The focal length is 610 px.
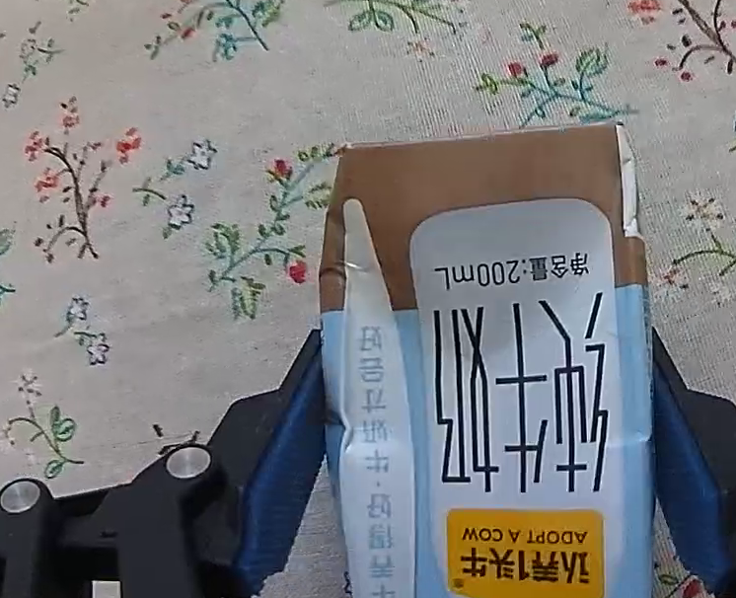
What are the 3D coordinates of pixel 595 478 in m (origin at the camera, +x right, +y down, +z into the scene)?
(0.034, 0.029, 0.089)

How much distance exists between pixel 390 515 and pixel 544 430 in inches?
1.18

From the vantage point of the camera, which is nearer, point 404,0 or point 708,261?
point 708,261

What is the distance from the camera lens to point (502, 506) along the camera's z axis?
95mm

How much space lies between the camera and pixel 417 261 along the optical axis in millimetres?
102

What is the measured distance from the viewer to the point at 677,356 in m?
0.13

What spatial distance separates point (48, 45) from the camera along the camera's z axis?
198 mm

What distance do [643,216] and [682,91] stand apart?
1.57 inches

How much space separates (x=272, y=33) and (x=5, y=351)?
0.448 feet

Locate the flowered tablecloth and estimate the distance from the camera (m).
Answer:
(102, 36), 0.192 m

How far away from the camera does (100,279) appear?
17.2 centimetres

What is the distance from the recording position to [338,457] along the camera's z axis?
104 mm

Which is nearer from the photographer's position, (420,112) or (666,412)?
(666,412)

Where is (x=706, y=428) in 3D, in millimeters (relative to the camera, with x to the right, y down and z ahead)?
(50, 22, 81)

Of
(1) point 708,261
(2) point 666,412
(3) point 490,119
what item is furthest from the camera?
(3) point 490,119

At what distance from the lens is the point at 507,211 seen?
97 millimetres

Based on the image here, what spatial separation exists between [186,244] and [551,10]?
12.5 cm

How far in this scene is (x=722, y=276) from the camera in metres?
0.13
